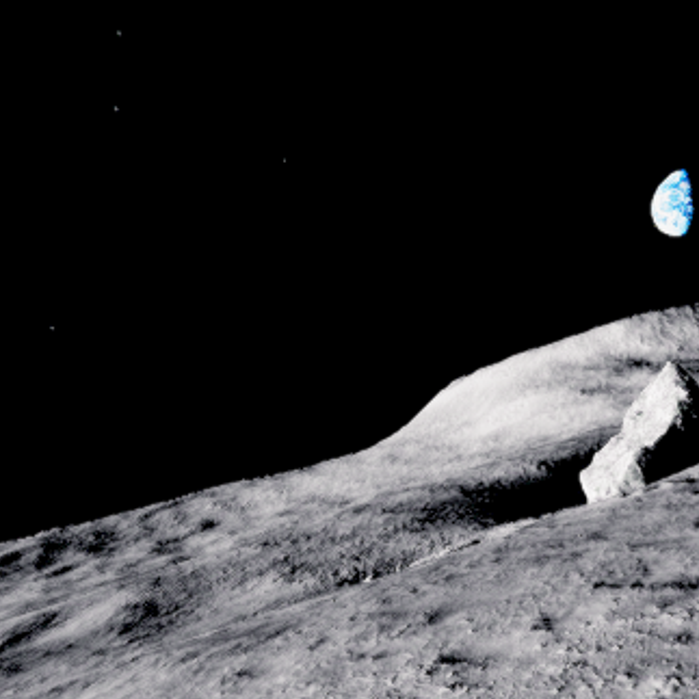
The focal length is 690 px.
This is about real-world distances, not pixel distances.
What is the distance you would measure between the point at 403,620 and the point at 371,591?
15.7 feet

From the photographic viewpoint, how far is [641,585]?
21.9ft

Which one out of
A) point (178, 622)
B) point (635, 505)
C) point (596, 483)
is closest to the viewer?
point (635, 505)

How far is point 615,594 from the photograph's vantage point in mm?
6682

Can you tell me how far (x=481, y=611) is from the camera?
798 centimetres

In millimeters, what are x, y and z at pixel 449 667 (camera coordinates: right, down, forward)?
(947, 3018, 6092)

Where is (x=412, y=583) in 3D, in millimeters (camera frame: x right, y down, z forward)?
(1269, 4618, 12907)

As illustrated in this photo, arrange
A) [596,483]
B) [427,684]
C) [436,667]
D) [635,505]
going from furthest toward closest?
[596,483] > [635,505] > [436,667] > [427,684]

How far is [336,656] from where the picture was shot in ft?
27.1

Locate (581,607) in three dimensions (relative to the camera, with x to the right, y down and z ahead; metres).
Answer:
(2.42, 2.72, 6.64)

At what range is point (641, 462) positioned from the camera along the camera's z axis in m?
29.5

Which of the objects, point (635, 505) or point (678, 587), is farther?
point (635, 505)

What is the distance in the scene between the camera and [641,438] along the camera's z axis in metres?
31.5

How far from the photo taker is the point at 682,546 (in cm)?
802

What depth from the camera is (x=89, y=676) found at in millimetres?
15775

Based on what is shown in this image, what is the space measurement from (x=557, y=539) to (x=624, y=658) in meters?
7.86

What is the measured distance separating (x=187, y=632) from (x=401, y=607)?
64610mm

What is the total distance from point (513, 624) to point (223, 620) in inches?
2749

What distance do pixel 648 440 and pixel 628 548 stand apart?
23216 mm

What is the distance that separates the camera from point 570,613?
653 cm

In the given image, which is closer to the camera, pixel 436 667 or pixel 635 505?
pixel 436 667

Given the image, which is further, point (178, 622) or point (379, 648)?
point (178, 622)

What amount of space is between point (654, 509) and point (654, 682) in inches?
358
